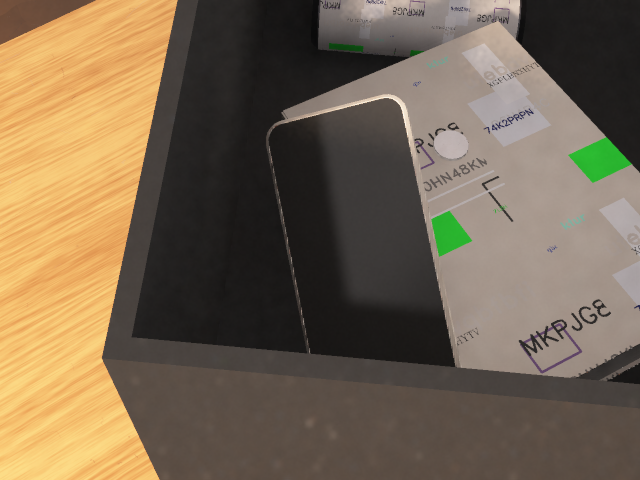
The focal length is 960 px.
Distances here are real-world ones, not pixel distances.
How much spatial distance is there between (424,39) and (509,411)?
0.341 metres

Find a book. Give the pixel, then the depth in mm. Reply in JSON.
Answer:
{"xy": [520, 209], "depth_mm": 497}

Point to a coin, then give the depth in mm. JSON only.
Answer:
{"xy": [450, 145], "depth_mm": 519}

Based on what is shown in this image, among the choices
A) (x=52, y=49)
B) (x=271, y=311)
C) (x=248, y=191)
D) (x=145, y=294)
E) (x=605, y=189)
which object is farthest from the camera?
(x=52, y=49)

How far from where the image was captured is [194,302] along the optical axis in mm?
447

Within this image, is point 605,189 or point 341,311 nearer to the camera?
point 341,311

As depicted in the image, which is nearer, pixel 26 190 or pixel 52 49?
pixel 26 190

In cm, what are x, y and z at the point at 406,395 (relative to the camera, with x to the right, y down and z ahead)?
(2.8, 5.1, 31.5)

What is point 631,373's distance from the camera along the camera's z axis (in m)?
0.544

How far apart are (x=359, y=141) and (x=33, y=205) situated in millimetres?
239

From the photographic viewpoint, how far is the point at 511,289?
1.542ft

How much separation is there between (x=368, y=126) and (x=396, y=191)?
0.111ft

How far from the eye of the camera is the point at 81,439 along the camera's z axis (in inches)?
20.51

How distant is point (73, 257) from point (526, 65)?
290mm

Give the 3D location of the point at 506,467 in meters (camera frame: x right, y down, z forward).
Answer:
(0.073, 0.089, 0.377)

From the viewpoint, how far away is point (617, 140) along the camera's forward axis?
620 mm

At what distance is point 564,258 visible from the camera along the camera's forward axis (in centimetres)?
47.9

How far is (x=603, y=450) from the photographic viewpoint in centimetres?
34.7

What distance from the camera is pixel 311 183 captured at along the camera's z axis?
18.10 inches
